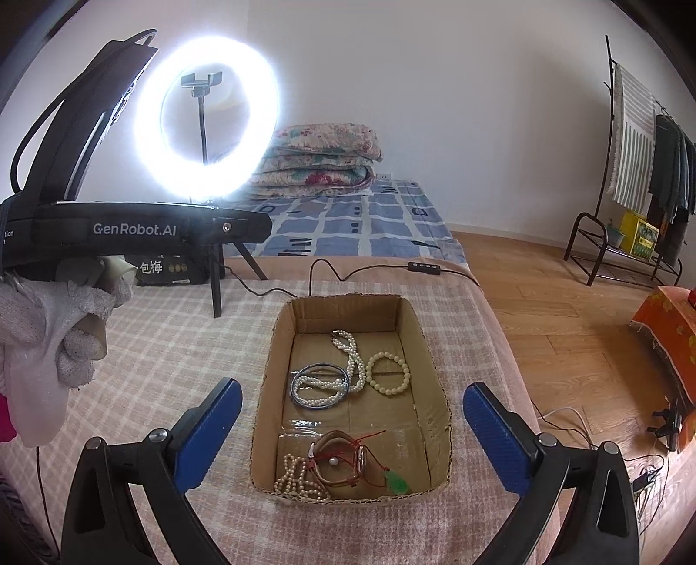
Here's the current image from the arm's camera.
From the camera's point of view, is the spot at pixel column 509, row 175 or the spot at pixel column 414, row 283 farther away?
The spot at pixel column 509, row 175
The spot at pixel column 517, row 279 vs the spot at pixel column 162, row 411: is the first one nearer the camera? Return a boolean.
False
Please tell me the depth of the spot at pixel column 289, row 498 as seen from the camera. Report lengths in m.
Approximately 0.159 meters
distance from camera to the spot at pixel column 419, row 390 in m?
Approximately 0.291 meters
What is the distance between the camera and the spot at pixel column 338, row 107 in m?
Approximately 1.229 meters
